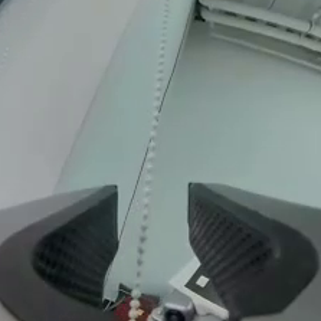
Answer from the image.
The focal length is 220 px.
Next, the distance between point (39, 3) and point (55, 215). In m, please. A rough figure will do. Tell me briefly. 0.3 meters or so.
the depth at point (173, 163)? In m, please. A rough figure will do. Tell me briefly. Point (173, 163) sits about 1.8 meters away.
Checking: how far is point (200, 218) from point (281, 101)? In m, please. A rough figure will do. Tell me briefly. I'd say 2.1 meters.
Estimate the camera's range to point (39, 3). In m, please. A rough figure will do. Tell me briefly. Around 0.2 meters.
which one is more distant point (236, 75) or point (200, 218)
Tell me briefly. Looks like point (236, 75).
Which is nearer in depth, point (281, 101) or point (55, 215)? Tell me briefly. It looks like point (55, 215) is nearer.
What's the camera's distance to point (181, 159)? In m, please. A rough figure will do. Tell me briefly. Somewhere near 1.8 meters.
